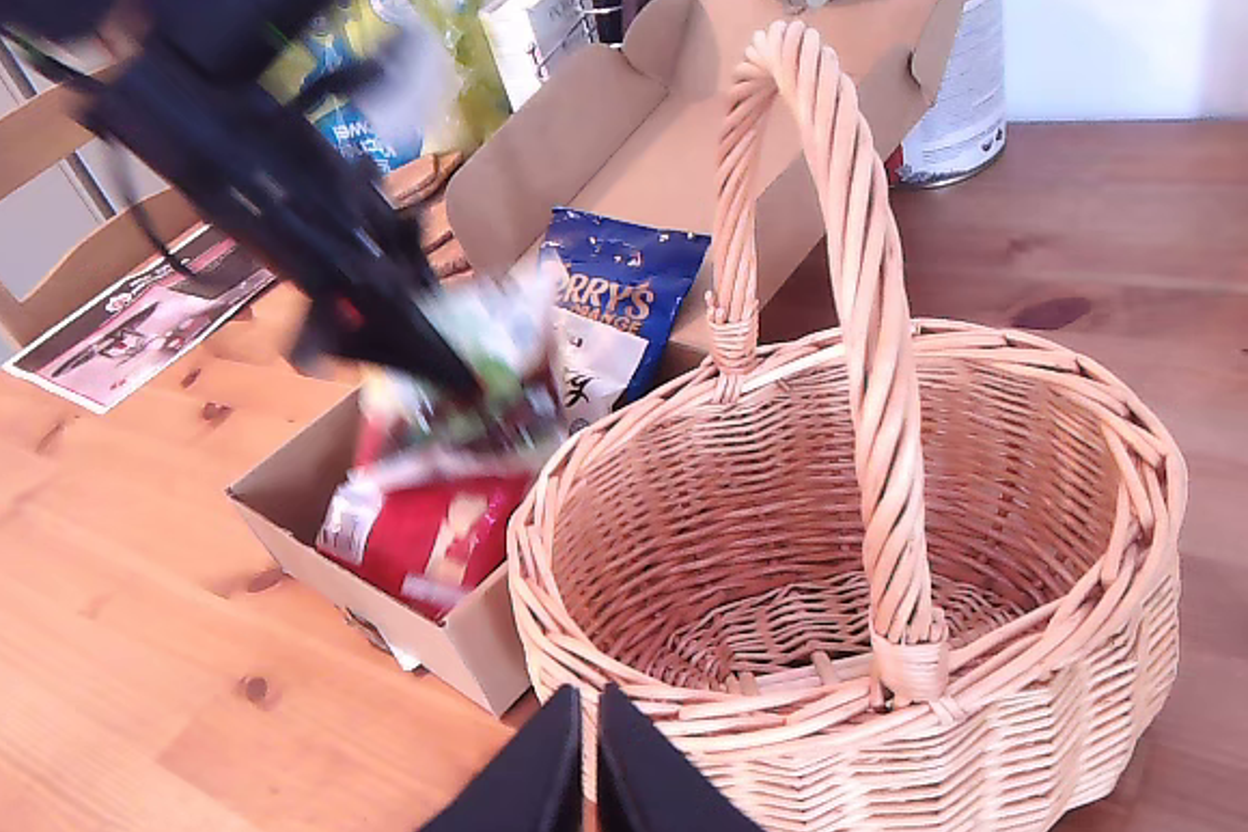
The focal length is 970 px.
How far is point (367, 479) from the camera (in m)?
0.493
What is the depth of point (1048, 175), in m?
0.628
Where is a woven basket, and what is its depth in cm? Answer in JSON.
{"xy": [1033, 701], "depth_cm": 26.2}
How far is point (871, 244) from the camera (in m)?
0.210
